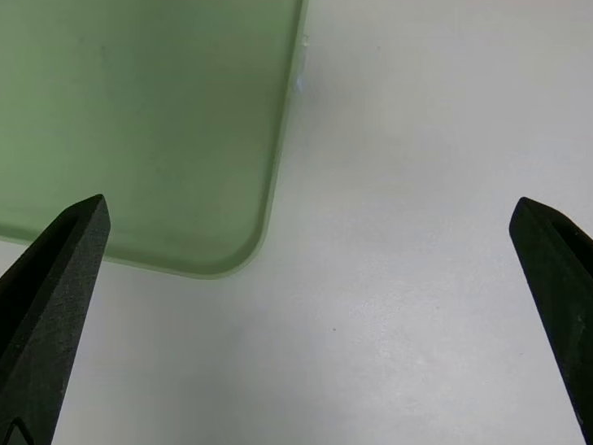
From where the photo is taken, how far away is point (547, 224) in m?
0.109

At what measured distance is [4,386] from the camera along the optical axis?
2.61 inches

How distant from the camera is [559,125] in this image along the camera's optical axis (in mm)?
295

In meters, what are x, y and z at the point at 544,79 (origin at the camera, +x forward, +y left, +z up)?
(0.293, -0.132, 0.077)

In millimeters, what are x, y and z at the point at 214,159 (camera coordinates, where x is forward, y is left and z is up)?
(297, 47, 36)

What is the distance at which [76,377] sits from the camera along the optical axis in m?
0.309

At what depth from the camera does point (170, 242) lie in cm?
30.1

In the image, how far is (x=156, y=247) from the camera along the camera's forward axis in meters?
0.301

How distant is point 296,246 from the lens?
0.301 metres

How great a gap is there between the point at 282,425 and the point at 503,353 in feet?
0.437

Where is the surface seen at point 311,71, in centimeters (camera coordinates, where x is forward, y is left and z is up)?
(29.4, -0.7, 8.3)

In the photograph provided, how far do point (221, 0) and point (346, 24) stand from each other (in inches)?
2.75

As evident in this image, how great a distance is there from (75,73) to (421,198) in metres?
0.207

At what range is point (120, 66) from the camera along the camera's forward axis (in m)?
0.293

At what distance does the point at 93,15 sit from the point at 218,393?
0.228 meters

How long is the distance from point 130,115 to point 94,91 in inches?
0.97

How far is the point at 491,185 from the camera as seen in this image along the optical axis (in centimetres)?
29.8

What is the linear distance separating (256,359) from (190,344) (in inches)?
1.57
